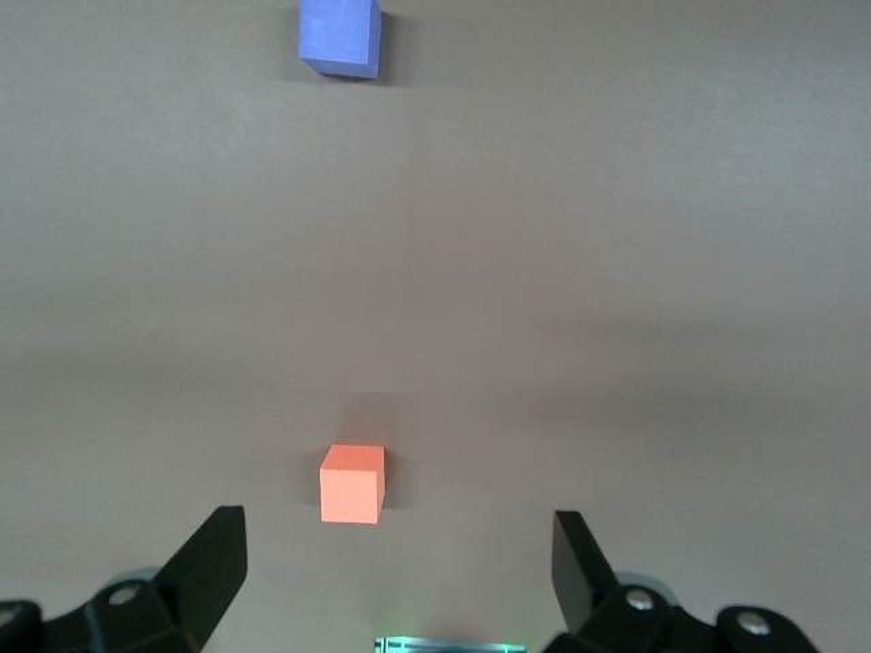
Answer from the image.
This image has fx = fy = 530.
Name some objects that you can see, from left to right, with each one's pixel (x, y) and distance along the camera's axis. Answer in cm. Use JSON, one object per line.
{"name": "blue cube", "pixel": [336, 37], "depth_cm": 44.0}
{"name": "orange cube", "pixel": [351, 476], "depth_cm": 55.4}

